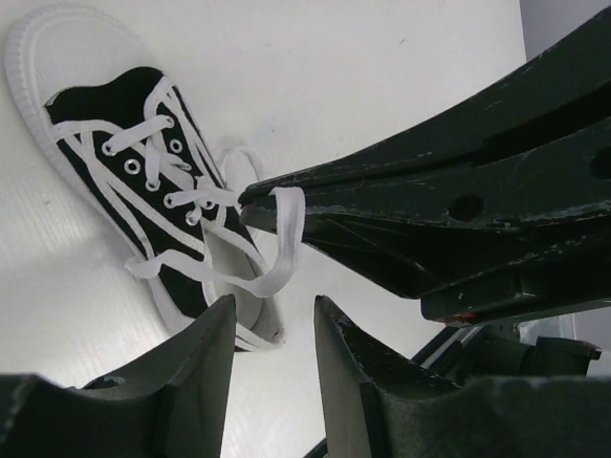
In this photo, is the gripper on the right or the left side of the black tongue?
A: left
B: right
B
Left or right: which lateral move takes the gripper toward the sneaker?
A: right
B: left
B
